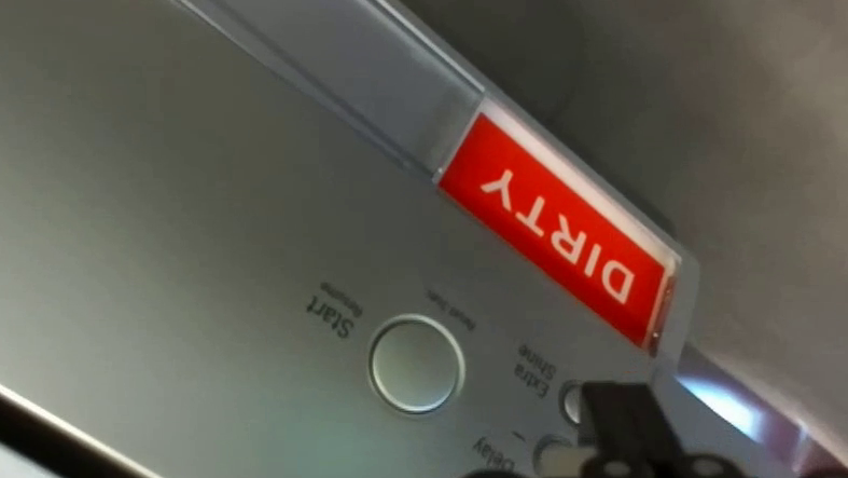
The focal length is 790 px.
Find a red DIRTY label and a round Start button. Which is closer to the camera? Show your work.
Red DIRTY label: pixel (555, 226), depth: about 22.3 cm
Round Start button: pixel (416, 364), depth: about 17.5 cm
Depths: 17.5 < 22.3
Answer: round Start button
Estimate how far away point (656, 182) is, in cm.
93.8
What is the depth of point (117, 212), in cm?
15.6
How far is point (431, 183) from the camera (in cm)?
19.8
